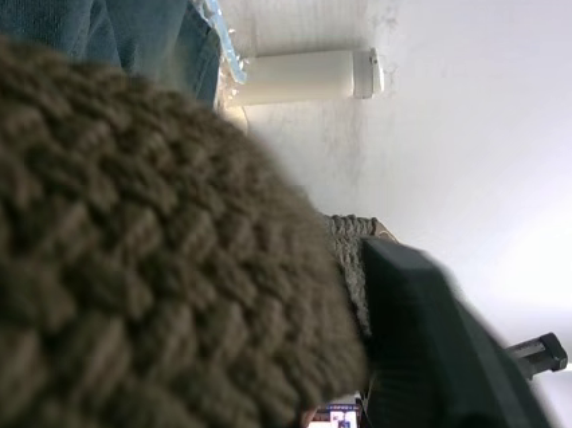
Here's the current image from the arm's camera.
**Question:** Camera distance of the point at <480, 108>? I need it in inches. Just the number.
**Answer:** 36.4

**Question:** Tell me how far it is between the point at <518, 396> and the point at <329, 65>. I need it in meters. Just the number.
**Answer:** 0.827

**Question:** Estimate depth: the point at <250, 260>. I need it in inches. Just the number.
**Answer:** 2.4

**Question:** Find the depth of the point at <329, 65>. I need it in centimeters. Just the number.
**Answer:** 84.9

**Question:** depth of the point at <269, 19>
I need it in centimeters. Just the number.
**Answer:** 82.1

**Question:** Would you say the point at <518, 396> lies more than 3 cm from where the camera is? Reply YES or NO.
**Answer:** YES

